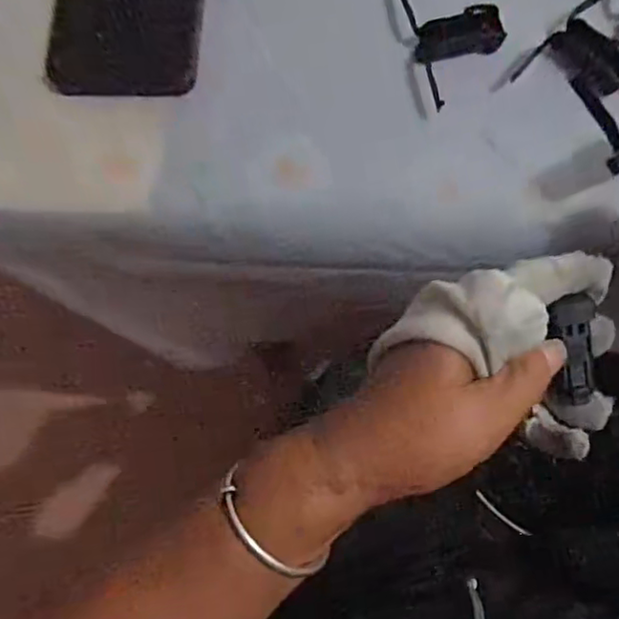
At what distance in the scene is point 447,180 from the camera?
0.344 m

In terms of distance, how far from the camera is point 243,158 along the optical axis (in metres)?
0.354

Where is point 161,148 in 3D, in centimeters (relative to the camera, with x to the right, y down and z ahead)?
(-7.4, -8.0, 36.3)

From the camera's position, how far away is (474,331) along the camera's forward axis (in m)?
0.233

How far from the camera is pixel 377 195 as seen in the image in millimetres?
347

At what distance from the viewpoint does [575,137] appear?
1.090 ft

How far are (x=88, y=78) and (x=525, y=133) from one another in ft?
0.776

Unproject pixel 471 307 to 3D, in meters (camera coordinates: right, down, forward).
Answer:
(0.062, 0.000, 0.234)

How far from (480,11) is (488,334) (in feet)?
0.701

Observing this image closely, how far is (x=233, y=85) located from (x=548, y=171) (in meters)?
0.176

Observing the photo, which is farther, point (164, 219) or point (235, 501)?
point (164, 219)

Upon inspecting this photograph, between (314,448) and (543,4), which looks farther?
(543,4)

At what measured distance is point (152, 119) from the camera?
373 mm

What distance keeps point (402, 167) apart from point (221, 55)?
12.0 centimetres

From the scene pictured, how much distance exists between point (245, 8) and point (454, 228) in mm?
174

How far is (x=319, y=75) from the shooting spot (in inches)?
14.52

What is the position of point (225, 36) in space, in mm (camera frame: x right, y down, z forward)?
(-42, -146, 389)

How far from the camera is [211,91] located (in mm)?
374

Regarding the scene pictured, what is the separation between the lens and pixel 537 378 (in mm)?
249

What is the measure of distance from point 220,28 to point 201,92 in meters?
0.043

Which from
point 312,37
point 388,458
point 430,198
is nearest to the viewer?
point 388,458

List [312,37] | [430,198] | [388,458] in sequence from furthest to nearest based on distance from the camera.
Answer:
[312,37]
[430,198]
[388,458]
